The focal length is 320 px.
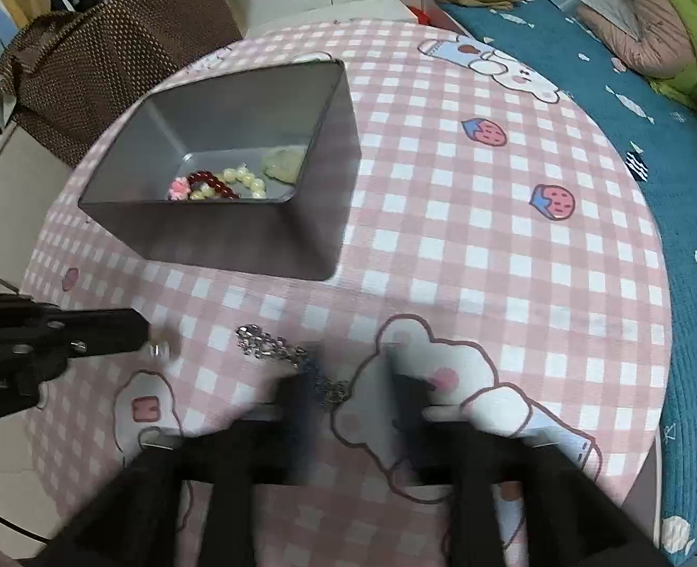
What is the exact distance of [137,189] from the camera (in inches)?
7.03

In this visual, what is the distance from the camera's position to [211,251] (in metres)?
0.155

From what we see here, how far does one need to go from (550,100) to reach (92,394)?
401 mm

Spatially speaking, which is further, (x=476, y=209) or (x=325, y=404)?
(x=476, y=209)

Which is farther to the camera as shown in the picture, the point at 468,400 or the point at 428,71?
the point at 428,71

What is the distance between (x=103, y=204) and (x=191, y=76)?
26.3 cm

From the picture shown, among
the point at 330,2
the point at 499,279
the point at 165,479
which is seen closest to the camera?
the point at 165,479

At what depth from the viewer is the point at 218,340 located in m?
0.161

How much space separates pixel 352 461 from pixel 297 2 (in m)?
1.453

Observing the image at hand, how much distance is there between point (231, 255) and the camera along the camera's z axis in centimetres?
15.4

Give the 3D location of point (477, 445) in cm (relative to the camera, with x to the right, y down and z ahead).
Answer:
(3.3, 4.2, 7.1)

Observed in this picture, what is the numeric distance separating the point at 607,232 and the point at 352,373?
0.168 m

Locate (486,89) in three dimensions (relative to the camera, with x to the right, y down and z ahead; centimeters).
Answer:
(10.8, -15.0, 20.4)

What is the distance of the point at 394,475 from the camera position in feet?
0.408

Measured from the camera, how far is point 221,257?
159 millimetres

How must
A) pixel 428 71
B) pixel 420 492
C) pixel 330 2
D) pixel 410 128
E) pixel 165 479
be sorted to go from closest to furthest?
pixel 165 479 → pixel 420 492 → pixel 410 128 → pixel 428 71 → pixel 330 2

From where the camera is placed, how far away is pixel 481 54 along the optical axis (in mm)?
223

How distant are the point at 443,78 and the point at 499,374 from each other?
220 mm

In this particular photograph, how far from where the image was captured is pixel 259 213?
111 millimetres

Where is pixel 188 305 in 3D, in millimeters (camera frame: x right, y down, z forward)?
(-93, 13, 173)

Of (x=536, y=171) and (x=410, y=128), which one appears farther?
(x=410, y=128)

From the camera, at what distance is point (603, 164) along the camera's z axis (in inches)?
6.43

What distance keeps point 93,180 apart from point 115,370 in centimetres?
11.8
